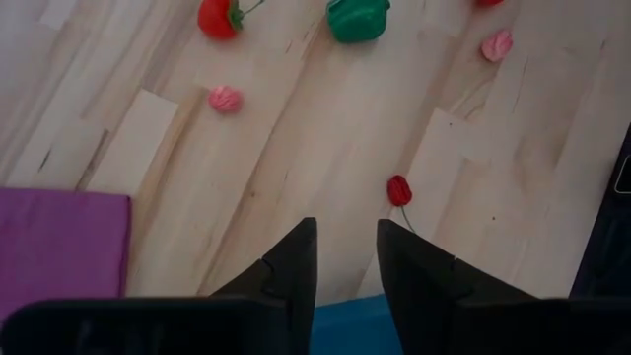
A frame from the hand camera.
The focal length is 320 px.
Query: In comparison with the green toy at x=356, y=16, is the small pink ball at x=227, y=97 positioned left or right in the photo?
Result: Left
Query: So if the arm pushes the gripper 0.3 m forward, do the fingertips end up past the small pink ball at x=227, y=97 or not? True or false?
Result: True
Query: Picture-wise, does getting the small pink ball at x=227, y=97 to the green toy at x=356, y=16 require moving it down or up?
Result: Up
